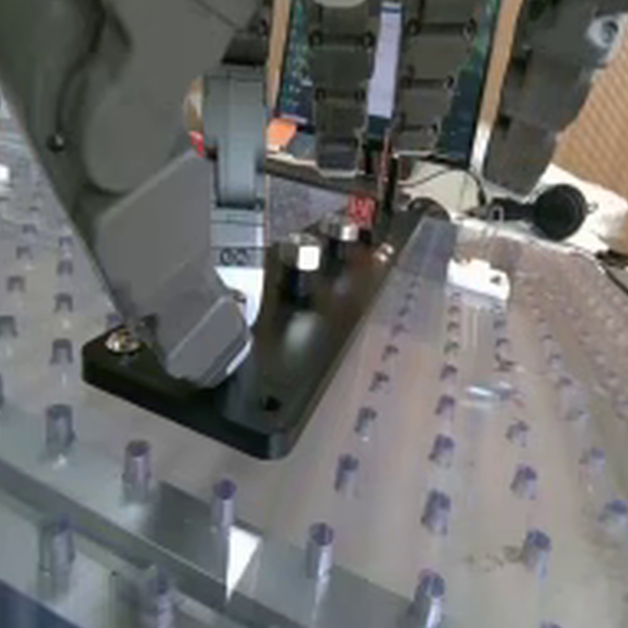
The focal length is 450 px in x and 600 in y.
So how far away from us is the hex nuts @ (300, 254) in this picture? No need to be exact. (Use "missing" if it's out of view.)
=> 0.20 m.
